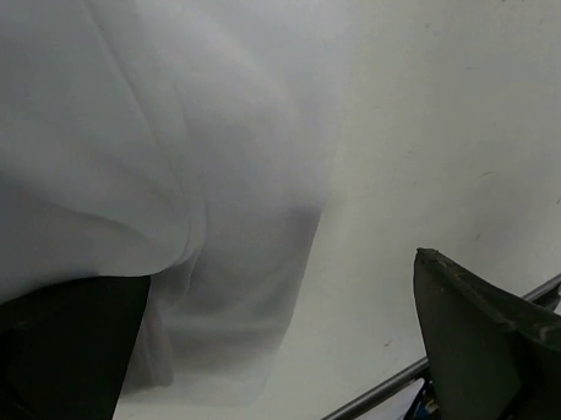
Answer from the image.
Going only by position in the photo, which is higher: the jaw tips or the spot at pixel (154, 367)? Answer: the jaw tips
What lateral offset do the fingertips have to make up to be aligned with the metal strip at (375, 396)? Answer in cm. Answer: 6.0 cm right
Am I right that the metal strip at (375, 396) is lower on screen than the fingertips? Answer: yes
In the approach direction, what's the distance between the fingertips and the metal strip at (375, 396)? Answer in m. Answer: 0.024 m
